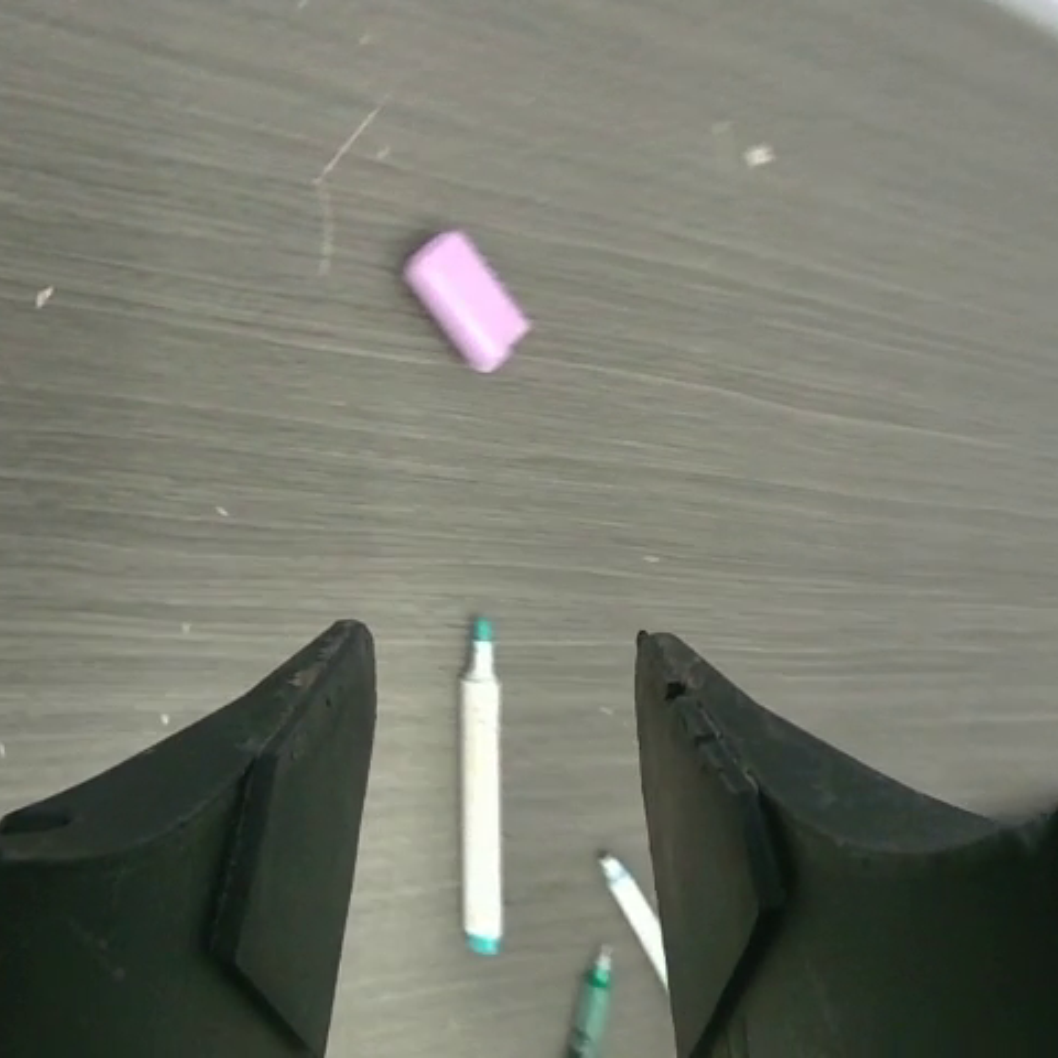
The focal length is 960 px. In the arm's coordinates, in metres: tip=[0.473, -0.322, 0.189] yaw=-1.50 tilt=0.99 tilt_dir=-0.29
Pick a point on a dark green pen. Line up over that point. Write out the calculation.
Dark green pen: at (591, 1003)
Spot straight below the gripper: (257, 605)
Offset right in the image ≈ 0.121 m
Offset up in the image ≈ -0.147 m
Image right, in the arm's axes = (cos(yaw), sin(yaw)) = (cos(-1.50), sin(-1.50)) = (0.071, -0.997)
Image up, in the arm's axes = (-sin(yaw), cos(yaw)) = (0.997, 0.071)
Move = offset right * image right + offset up * image up = 0.121 * (0.071, -0.997) + (-0.147) * (0.997, 0.071) = (-0.138, -0.131) m
New position = tip + move = (0.473, -0.322) + (-0.138, -0.131) = (0.335, -0.453) m
Length of the move = sqrt((-0.138)^2 + (-0.131)^2) = 0.190 m
Already lined up (within 0.02 m)? 0.190 >= 0.02, so no
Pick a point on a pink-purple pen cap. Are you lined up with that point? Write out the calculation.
Pink-purple pen cap: at (457, 285)
Spot straight below the gripper: (257, 605)
Offset right in the image ≈ 0.055 m
Offset up in the image ≈ 0.098 m
Image right, in the arm's axes = (cos(yaw), sin(yaw)) = (cos(-1.50), sin(-1.50)) = (0.071, -0.997)
Image up, in the arm's axes = (-sin(yaw), cos(yaw)) = (0.997, 0.071)
Move = offset right * image right + offset up * image up = 0.055 * (0.071, -0.997) + 0.098 * (0.997, 0.071) = (0.102, -0.048) m
New position = tip + move = (0.473, -0.322) + (0.102, -0.048) = (0.575, -0.370) m
Length of the move = sqrt(0.102^2 + (-0.048)^2) = 0.113 m
Lined up (within 0.02 m)? 0.113 >= 0.02, so no
